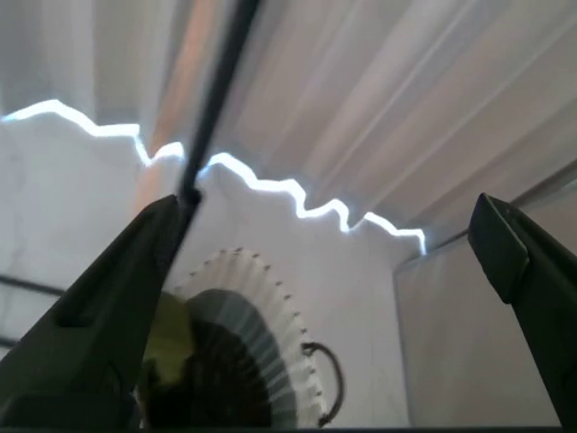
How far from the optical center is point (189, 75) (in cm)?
107.7

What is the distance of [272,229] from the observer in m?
1.376

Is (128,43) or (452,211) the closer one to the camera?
(128,43)

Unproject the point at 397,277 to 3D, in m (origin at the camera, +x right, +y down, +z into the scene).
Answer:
(0.423, 0.237, 1.494)

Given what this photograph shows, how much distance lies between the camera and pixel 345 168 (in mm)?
1305

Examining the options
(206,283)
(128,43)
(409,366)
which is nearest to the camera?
(206,283)

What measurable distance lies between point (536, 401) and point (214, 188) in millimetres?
1124

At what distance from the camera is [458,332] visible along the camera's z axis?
118.8cm

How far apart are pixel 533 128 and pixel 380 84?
0.445 meters

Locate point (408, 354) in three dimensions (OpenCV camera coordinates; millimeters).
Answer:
(418, 482, 1337)

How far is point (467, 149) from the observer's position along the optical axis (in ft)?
3.772

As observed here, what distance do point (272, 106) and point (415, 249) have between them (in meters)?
0.875

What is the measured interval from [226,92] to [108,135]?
110.4 centimetres

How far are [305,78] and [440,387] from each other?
1013 mm

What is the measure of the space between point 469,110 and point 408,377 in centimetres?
88.6

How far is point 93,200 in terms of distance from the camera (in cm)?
116.8

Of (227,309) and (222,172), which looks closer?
(227,309)

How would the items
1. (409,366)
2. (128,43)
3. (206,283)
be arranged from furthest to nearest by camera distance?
(409,366), (128,43), (206,283)

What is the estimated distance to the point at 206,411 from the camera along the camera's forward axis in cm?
97.7

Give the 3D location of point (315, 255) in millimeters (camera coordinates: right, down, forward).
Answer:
(98, 142, 1399)

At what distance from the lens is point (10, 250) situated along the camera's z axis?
1.013 meters

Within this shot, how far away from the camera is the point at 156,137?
1.246m
